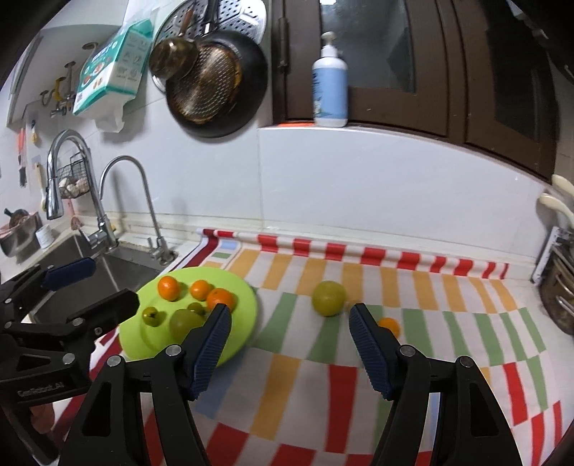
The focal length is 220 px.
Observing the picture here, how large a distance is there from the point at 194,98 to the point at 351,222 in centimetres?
37.7

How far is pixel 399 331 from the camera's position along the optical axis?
0.246 metres

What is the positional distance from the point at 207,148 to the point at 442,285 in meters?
0.537

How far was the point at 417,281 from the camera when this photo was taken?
362 millimetres

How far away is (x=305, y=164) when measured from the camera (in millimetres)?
372

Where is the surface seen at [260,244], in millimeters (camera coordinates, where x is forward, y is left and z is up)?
(456, 60, 5)

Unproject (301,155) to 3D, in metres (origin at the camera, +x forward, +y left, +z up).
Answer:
(0.365, -0.020, 0.161)

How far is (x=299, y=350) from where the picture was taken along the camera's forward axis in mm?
257

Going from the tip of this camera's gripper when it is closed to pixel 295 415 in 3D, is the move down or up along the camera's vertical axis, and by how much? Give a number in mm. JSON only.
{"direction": "down", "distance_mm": 140}

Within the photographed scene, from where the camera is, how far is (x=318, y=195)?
39.7 centimetres

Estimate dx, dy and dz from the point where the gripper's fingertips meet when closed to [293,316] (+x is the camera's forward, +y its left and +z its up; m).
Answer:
(0.179, -0.004, -0.064)

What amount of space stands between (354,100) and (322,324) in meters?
0.401

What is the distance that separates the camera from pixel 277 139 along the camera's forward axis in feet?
1.181

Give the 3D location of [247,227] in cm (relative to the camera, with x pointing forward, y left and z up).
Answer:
(46.4, 9.0, 4.0)

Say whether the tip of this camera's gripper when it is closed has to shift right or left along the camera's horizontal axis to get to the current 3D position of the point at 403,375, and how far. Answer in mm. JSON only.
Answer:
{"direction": "right", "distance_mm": 40}

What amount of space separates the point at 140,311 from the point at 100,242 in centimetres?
38.9

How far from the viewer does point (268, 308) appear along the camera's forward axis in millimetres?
322

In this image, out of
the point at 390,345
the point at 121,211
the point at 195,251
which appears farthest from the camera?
the point at 121,211

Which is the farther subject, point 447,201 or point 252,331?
point 447,201

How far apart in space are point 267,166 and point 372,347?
0.372m

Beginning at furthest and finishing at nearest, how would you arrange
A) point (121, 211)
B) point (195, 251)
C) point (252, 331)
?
point (121, 211)
point (195, 251)
point (252, 331)

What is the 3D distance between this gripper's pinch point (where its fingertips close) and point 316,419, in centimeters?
15.3

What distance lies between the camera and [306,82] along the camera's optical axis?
0.347 meters

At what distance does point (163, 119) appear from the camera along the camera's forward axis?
380 mm

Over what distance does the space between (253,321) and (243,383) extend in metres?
0.087

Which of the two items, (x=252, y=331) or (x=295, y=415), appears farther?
(x=252, y=331)

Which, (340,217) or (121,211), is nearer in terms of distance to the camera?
(340,217)
